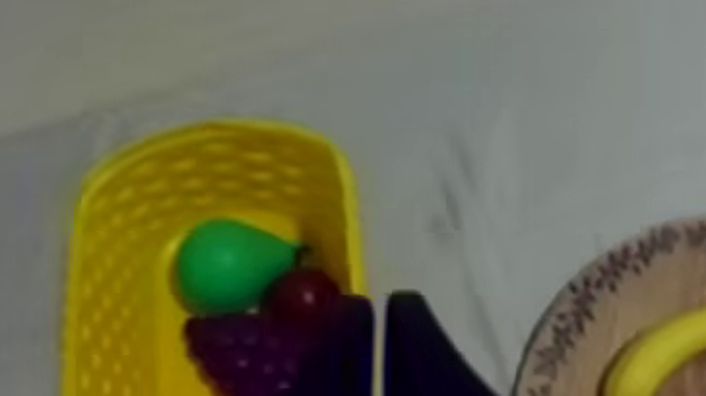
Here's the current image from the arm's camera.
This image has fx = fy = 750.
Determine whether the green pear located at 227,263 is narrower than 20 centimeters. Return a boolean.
true
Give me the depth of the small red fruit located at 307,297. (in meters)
0.49 meters
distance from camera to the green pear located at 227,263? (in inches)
20 inches
